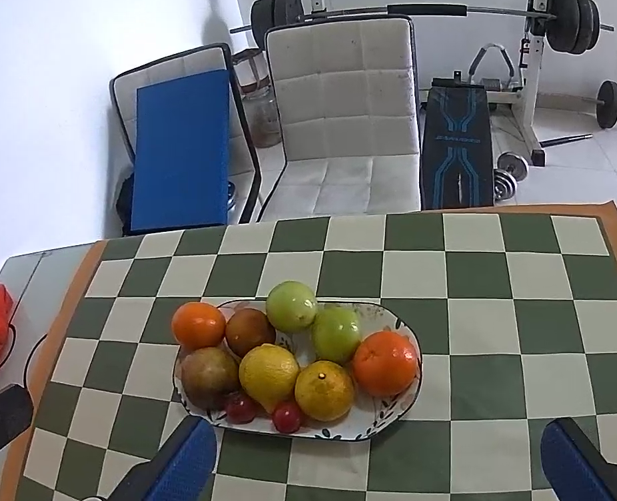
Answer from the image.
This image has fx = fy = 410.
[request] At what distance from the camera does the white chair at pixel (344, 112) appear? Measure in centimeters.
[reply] About 110.7 cm
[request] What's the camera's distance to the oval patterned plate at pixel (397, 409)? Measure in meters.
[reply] About 0.357 m
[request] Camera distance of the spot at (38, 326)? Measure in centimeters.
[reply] About 58.7 cm
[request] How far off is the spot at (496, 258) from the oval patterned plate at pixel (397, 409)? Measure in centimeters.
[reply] About 24.2 cm
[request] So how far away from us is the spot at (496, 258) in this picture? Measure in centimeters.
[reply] About 47.8 cm
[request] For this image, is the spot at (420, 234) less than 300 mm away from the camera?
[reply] No
